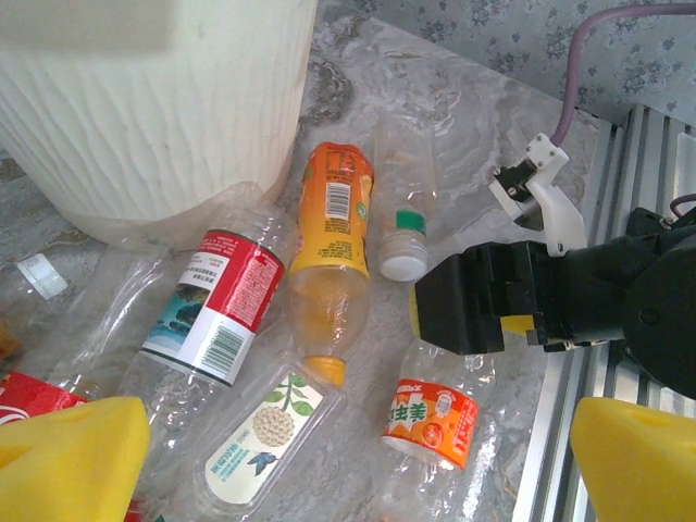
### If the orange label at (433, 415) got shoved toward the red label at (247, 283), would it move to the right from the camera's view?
no

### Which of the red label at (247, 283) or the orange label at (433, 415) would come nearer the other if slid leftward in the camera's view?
the orange label

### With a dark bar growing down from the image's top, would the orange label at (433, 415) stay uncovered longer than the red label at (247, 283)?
yes

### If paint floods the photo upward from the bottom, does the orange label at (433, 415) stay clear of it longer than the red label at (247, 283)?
no

